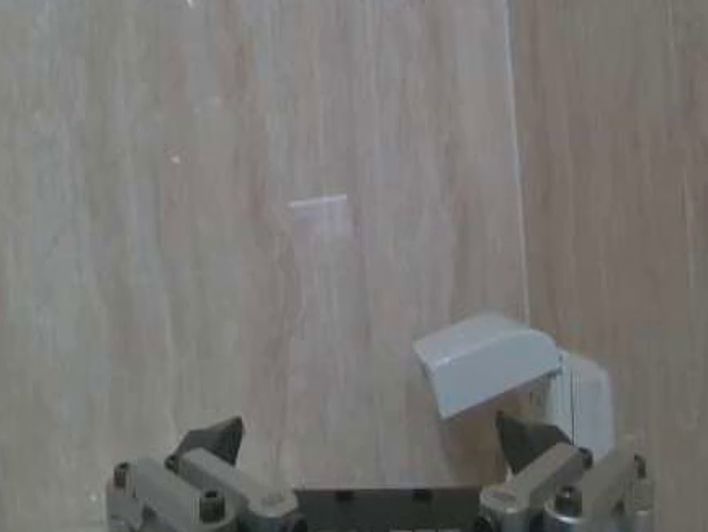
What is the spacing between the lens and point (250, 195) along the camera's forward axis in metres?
0.554

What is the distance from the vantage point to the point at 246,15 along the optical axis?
56.4 centimetres

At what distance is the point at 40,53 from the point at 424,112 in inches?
15.91

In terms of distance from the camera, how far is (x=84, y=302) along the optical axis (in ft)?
1.760

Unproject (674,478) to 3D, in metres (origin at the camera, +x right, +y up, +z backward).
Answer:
(0.259, -0.129, -0.425)

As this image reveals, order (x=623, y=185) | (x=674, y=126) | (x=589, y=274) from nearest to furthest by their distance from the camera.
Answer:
(x=674, y=126)
(x=623, y=185)
(x=589, y=274)

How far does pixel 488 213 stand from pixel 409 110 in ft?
0.388

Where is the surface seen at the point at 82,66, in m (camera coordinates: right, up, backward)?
(-0.282, 0.155, -0.548)

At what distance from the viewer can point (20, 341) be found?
20.85 inches

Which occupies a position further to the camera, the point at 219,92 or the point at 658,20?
the point at 219,92

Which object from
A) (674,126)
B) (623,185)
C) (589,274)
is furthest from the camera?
(589,274)

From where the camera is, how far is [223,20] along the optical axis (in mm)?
562

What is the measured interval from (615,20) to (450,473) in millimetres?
355

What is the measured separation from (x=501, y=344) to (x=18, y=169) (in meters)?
0.490

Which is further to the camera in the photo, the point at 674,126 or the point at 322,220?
the point at 322,220

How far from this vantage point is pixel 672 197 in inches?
15.82

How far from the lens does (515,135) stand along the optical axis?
1.898ft

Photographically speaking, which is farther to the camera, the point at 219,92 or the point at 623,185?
the point at 219,92

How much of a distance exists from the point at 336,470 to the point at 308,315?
122 mm

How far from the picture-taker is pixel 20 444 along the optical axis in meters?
0.523

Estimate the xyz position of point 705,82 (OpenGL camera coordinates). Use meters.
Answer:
(0.240, 0.094, -0.360)

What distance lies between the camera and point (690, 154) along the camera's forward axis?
379mm

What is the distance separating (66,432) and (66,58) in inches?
11.35
